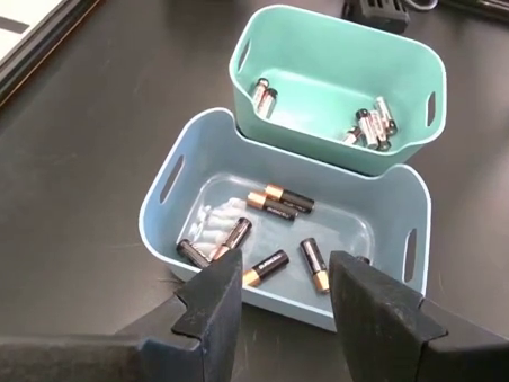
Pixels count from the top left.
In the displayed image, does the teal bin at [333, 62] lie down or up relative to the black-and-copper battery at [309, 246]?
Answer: up
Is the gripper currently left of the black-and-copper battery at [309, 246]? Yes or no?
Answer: Yes.
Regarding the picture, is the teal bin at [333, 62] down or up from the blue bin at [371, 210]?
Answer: up
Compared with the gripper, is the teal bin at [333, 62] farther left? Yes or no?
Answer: No.
